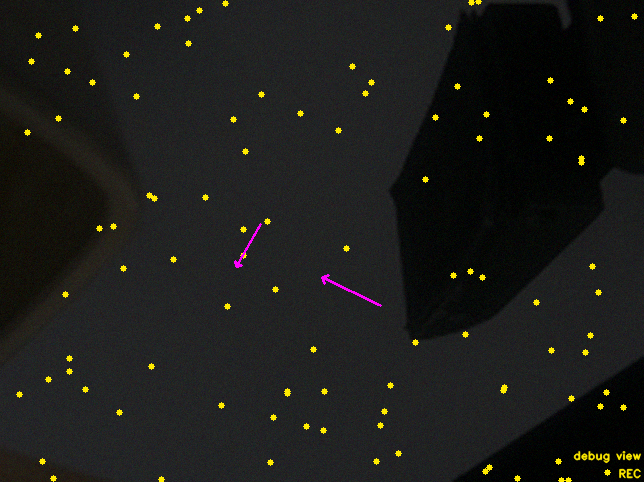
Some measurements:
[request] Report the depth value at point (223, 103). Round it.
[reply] From where the picture was taken, point (223, 103) is about 27 centimeters away.
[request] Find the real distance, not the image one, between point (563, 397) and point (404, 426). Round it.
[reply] distance from point (563, 397) to point (404, 426) is roughly 13 centimeters
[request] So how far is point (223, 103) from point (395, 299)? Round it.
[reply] distance from point (223, 103) to point (395, 299) is roughly 17 centimeters
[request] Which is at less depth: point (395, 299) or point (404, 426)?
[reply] For point (395, 299) versus point (404, 426), closer to the camera is point (395, 299).
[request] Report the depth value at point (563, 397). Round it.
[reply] From where the picture was taken, point (563, 397) is about 53 centimeters away.
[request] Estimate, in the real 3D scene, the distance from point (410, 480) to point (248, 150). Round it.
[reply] A string stretched from point (410, 480) to point (248, 150) would measure 35 centimeters.
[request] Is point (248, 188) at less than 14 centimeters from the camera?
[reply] No.
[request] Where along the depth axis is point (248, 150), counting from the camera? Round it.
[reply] Looking through the camera, point (248, 150) is about 29 centimeters away.
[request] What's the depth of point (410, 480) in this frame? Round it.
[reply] Point (410, 480) lies at roughly 53 centimeters from the camera.
